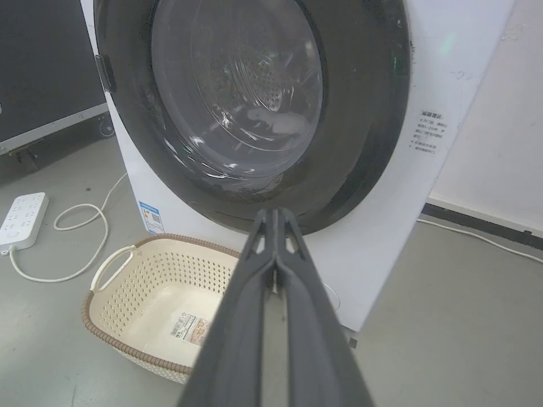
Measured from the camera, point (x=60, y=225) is 0.822 meters away.
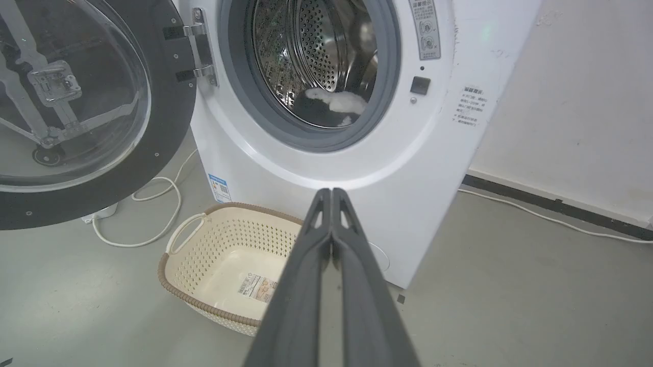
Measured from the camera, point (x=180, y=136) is 0.494 meters away.
